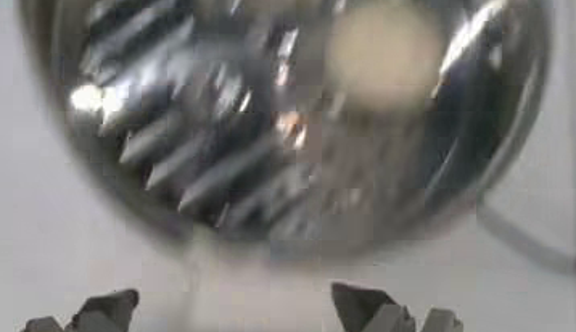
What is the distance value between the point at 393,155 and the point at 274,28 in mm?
116

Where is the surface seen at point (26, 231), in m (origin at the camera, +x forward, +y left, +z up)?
(0.439, 0.230, -0.057)

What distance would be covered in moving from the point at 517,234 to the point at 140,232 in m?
0.36

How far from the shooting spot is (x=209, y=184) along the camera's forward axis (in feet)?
1.09

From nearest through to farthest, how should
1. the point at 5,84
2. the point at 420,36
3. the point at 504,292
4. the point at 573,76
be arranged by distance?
the point at 420,36
the point at 5,84
the point at 504,292
the point at 573,76

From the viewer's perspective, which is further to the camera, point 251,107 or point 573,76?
point 573,76

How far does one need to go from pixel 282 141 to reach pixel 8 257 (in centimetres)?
26.9

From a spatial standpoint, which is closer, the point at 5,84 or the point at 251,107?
the point at 251,107

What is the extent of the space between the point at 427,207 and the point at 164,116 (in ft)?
0.55

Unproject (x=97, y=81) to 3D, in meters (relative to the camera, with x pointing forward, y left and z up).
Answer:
(0.330, 0.123, 0.054)

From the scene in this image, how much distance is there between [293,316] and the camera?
1.560 feet

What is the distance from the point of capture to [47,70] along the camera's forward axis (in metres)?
0.28

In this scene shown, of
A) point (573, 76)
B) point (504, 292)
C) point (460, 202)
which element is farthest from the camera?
point (573, 76)

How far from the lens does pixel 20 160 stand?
452mm

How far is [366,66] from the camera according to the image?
33.0 cm

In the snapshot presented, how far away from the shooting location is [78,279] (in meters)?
0.44

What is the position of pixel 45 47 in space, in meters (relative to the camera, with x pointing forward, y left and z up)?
(0.287, 0.137, 0.067)

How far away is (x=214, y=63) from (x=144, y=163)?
3.21 inches

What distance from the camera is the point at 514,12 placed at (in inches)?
13.81

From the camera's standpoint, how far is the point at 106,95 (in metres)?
0.33

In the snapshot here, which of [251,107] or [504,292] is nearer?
[251,107]

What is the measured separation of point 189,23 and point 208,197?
11.8cm

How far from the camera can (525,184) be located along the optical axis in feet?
1.83
